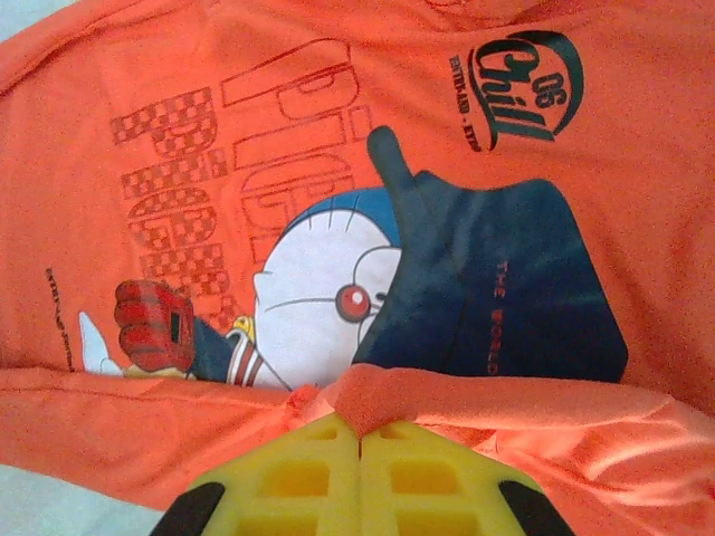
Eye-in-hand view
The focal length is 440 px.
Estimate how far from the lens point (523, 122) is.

That's 179 mm.

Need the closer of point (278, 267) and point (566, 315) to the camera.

Point (566, 315), it seems.

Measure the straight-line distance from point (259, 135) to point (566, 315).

Straight line: 171 mm.

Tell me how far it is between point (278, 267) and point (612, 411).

Estimated: 165 mm.

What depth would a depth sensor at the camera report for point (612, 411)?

Roughly 151 mm.

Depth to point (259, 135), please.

Close to 229 mm.

